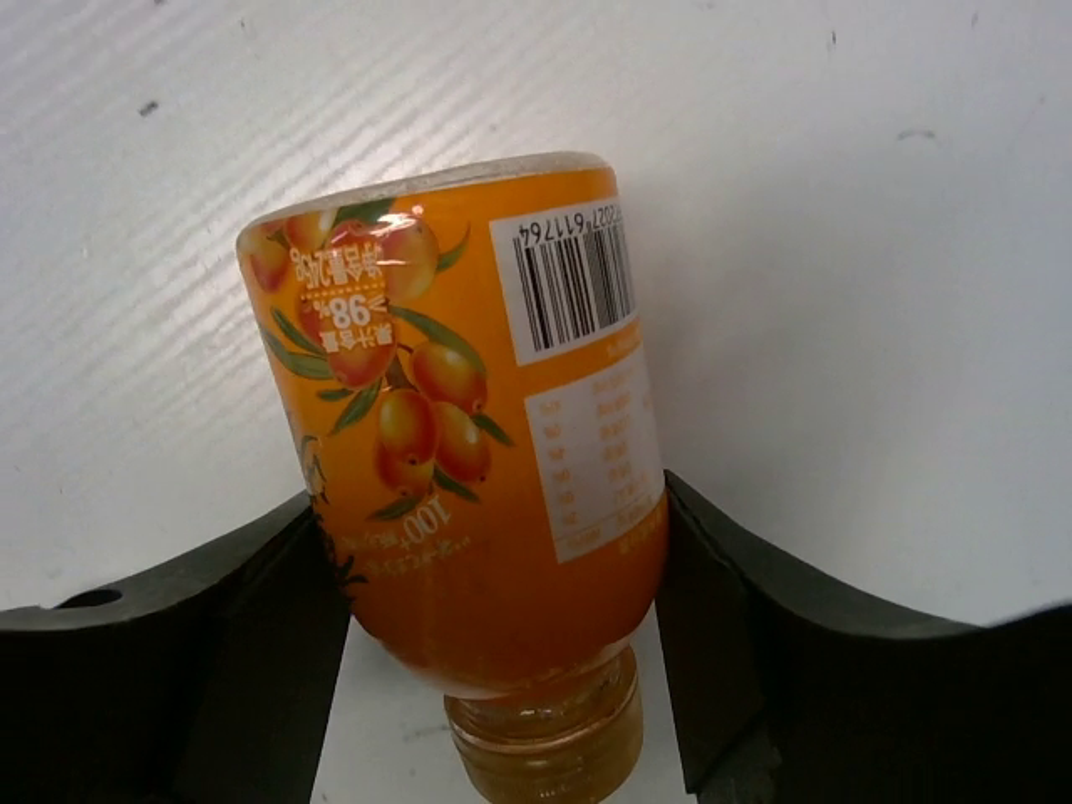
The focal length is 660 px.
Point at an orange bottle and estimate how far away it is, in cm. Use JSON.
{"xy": [448, 322], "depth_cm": 8.9}
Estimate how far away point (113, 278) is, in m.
0.143
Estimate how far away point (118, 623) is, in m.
0.061
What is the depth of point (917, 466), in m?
0.166
